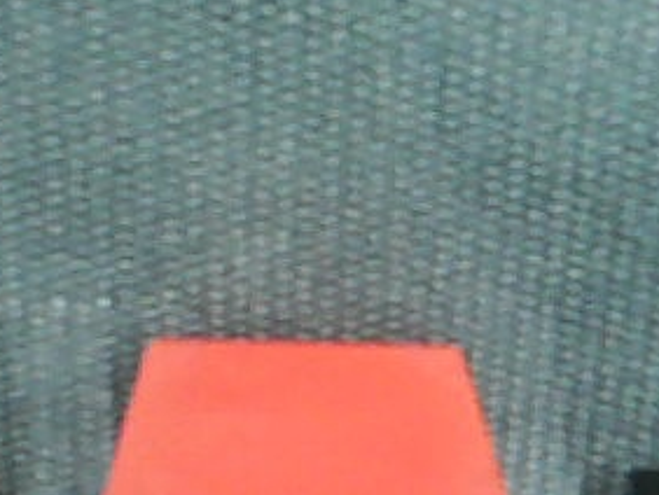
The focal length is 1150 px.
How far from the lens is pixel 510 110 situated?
11.9 centimetres

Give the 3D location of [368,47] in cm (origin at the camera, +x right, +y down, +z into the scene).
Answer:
(0.4, -2.0, 11.7)

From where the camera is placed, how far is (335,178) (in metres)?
0.121

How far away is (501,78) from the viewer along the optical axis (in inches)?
4.64

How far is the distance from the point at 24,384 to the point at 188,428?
0.028m

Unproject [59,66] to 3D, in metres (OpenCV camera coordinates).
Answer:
(-0.027, -0.018, 0.117)

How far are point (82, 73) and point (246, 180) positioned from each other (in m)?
0.020

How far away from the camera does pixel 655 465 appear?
0.428ft

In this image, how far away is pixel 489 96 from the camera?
11.8 centimetres

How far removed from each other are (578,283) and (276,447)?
0.128ft

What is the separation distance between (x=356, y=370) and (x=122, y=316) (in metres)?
0.026

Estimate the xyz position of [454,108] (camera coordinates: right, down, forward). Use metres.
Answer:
(0.013, -0.014, 0.119)

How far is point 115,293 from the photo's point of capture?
124 mm

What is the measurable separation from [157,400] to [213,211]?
0.021 metres

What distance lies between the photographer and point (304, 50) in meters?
0.117

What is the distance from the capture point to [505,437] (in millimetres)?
130

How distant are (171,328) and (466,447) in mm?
36

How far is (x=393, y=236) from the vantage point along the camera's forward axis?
122 mm
